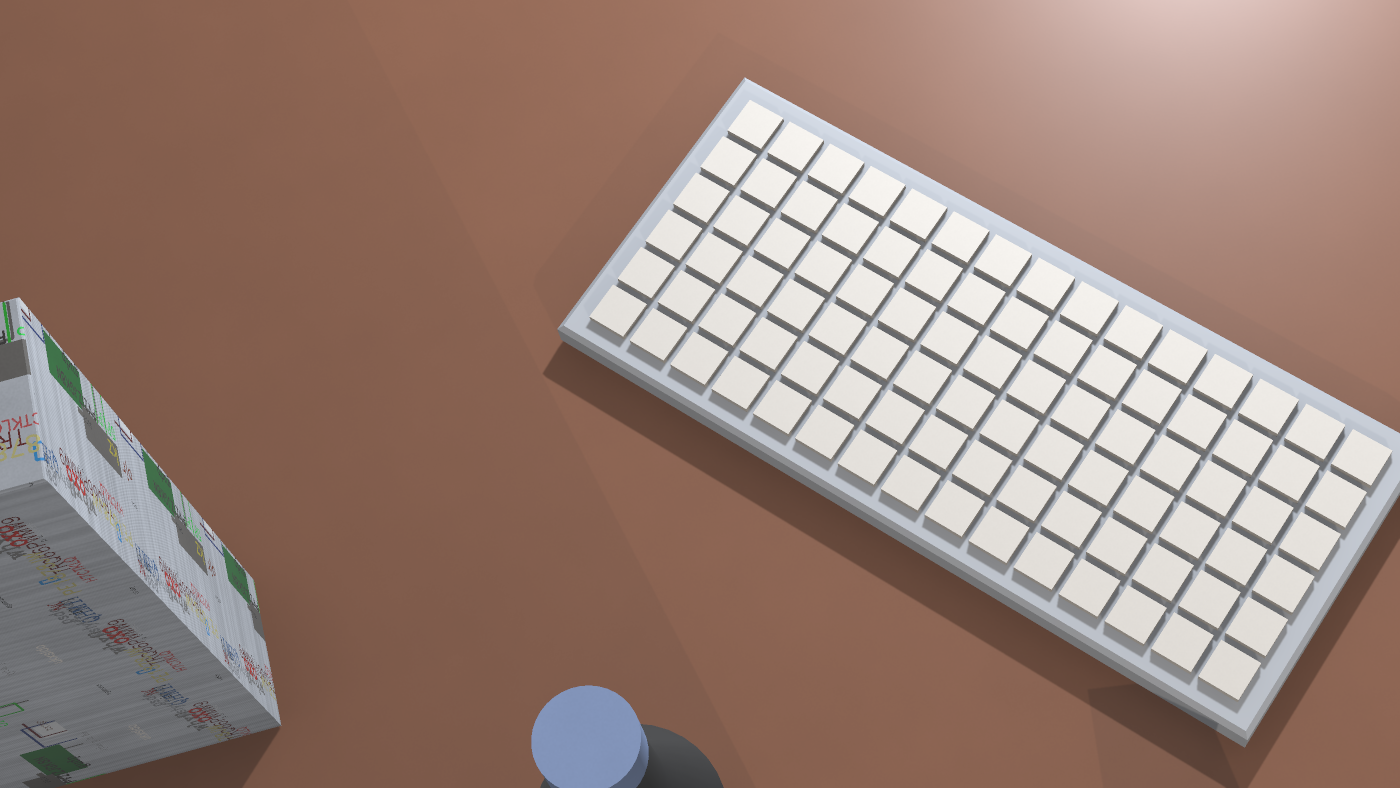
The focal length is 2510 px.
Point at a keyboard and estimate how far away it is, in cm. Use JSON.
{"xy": [996, 405], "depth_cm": 93.7}
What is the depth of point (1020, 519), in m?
0.92
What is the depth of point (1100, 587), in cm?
90.2
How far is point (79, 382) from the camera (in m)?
0.77
